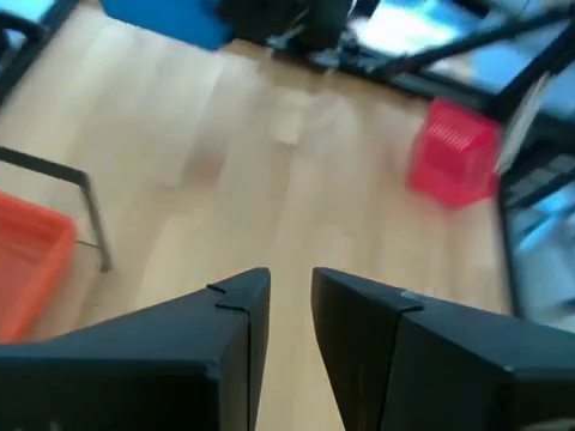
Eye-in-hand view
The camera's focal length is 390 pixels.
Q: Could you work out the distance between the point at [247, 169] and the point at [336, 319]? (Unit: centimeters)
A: 47.6 cm
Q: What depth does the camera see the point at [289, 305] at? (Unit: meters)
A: 0.475 m
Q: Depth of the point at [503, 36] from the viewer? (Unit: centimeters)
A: 65.9 cm
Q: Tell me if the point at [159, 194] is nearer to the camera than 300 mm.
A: No
